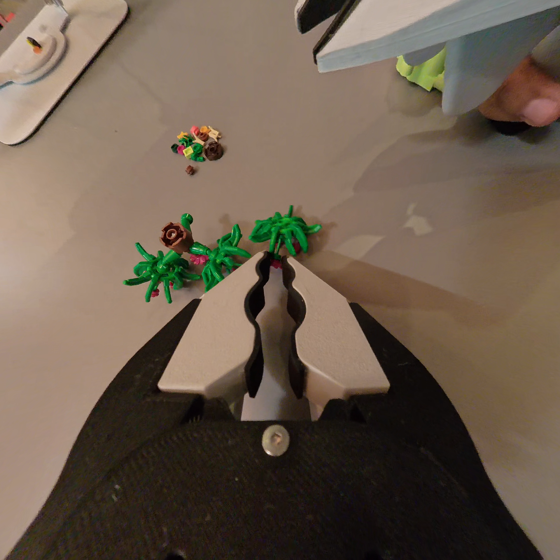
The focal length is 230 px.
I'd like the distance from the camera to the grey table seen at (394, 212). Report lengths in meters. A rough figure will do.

Approximately 0.16 meters.

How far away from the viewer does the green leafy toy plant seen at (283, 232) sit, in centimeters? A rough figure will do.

Approximately 14 centimeters.

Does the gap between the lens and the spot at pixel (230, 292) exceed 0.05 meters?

Yes.

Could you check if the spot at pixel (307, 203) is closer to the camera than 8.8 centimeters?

No.

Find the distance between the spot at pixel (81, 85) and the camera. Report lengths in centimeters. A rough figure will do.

Approximately 27 centimeters.

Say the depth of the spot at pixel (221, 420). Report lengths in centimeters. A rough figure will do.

Approximately 6 centimeters.

